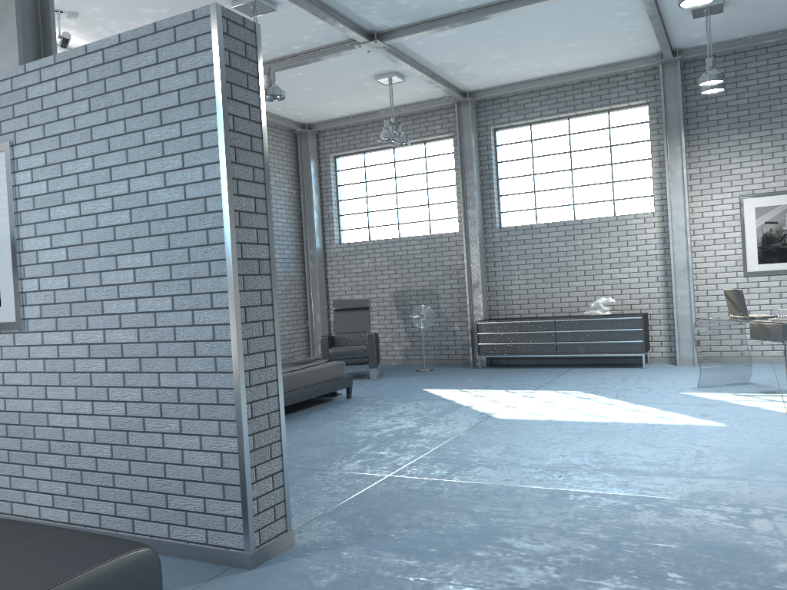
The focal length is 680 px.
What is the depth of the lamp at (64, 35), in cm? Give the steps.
Opposite edges: (70, 11), (62, 48)
True size ≈ 36.1 cm
Size in pixels = √((70 − 62)² + (48 − 11)²) = 38 px
Depth = focal length × true size / size in pixels = 680 × 36.1 / 38 = 646.0 cm
